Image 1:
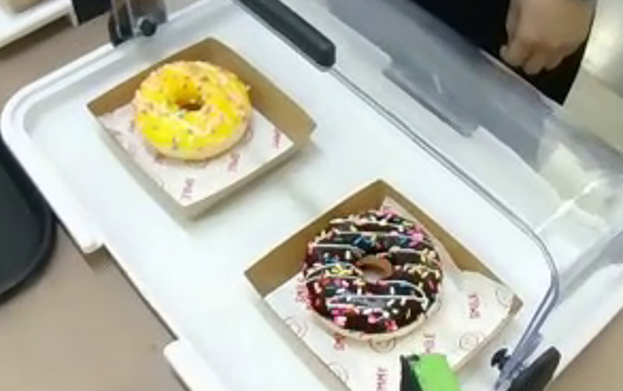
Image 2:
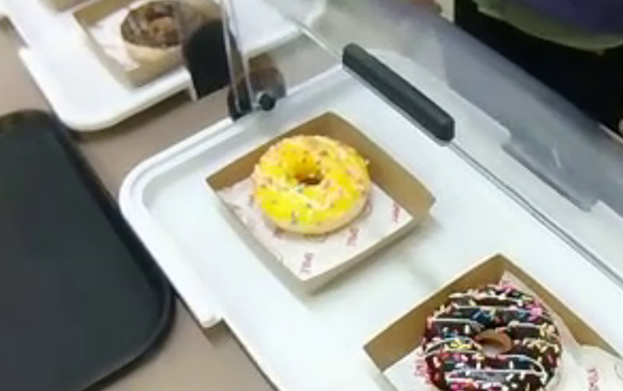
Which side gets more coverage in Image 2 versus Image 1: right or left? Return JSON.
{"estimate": "left"}
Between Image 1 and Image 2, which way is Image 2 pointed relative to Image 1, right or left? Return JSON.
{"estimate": "left"}
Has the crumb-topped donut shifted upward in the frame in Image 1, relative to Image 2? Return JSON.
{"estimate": "yes"}
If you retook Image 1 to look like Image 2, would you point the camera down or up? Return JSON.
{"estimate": "up"}
